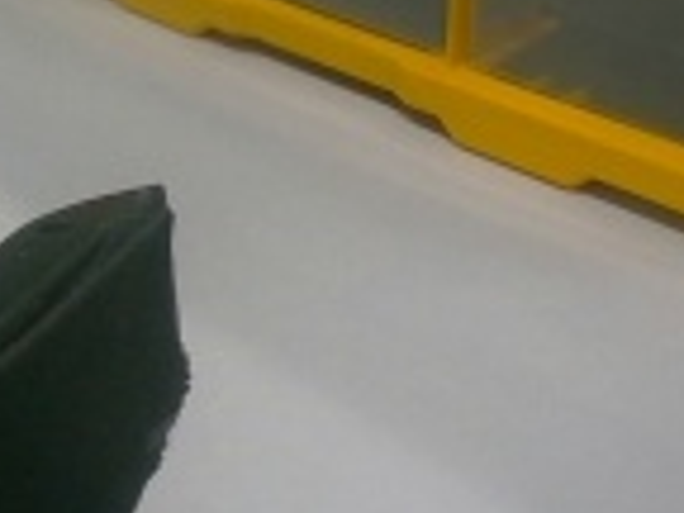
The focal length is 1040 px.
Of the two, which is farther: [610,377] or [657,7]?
[657,7]

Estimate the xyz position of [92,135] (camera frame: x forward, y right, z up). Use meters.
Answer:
(0.385, -0.087, 0.044)

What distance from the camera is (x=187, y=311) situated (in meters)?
0.30

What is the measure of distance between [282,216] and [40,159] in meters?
0.09

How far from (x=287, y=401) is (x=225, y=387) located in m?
0.02

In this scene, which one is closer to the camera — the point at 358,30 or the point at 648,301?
the point at 648,301

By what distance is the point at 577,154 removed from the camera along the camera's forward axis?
33.6 centimetres

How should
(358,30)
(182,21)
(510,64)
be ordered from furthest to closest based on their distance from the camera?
(182,21), (358,30), (510,64)

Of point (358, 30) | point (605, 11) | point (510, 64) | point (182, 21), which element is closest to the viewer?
point (605, 11)

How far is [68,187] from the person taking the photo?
35.7 centimetres

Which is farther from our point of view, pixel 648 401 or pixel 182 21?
pixel 182 21

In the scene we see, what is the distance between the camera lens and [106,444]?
0.09 m

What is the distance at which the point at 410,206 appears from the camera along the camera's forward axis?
342 mm

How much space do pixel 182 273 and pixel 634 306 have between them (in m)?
0.13

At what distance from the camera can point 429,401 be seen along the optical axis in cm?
26.6

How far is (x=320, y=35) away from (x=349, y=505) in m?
0.22

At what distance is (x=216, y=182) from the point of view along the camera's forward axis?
357mm

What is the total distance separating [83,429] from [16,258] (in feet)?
0.05

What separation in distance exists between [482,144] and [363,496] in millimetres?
160

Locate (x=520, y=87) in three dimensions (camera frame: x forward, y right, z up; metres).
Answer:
(0.356, 0.063, 0.059)

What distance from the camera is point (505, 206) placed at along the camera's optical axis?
0.34 metres

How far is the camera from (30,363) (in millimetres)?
75

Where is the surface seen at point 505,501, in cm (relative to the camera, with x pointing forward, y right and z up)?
(23.9, 3.8, -5.6)
